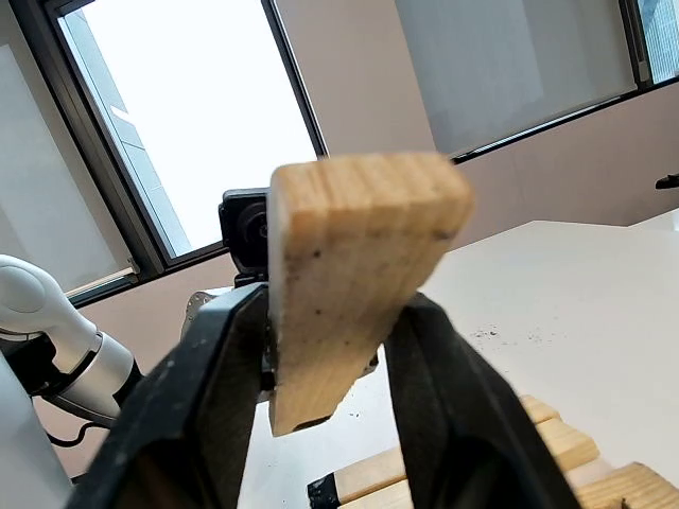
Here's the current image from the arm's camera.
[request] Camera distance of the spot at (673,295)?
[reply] Estimated at 38.7 centimeters.
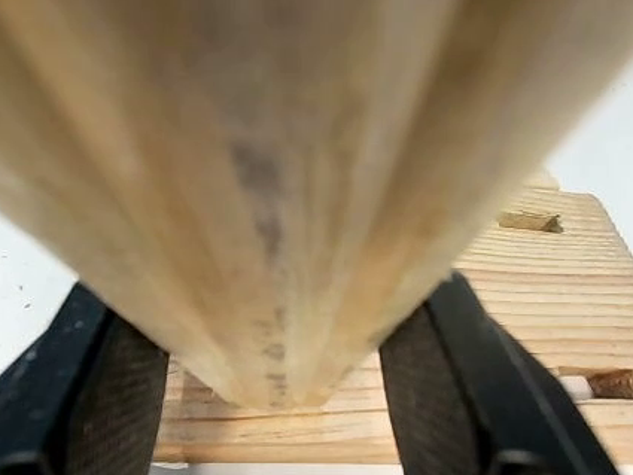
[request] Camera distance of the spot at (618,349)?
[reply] Estimated at 17.9 centimeters.
